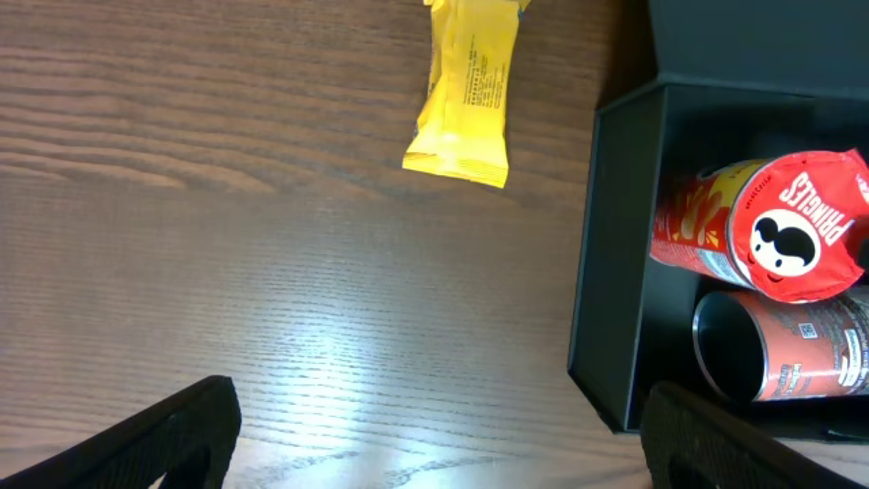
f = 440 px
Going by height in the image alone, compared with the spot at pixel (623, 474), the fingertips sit higher.
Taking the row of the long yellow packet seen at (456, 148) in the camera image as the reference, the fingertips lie below it.
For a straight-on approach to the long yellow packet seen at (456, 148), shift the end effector 0.012 meters right and 0.007 meters up.
